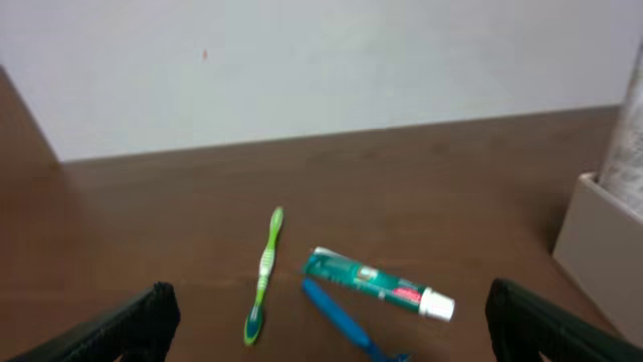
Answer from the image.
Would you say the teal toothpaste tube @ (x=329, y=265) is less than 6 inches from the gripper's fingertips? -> no
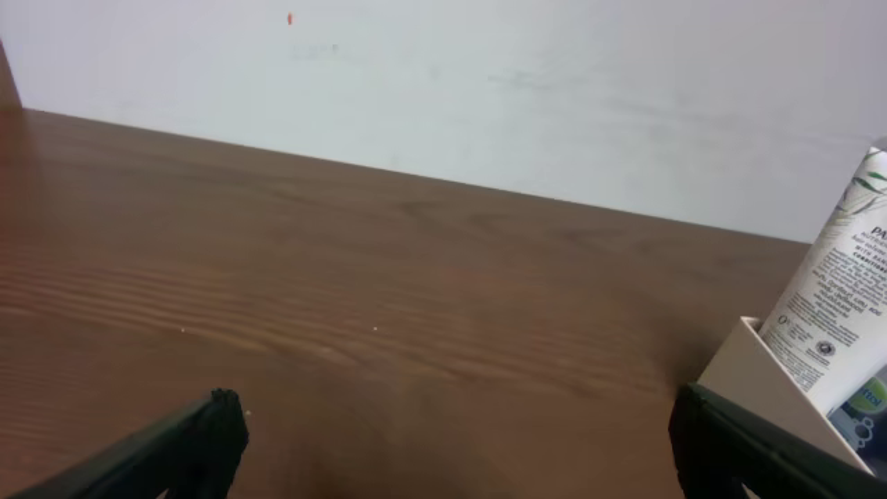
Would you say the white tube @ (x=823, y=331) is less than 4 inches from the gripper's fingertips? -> no
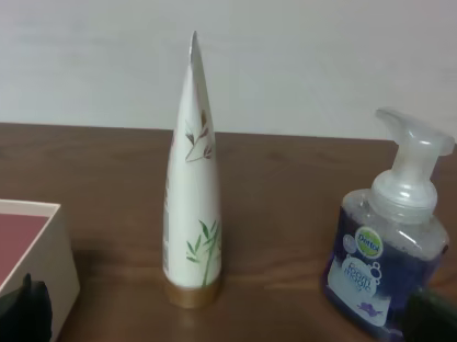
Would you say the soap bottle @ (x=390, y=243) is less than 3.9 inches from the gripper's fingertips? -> no
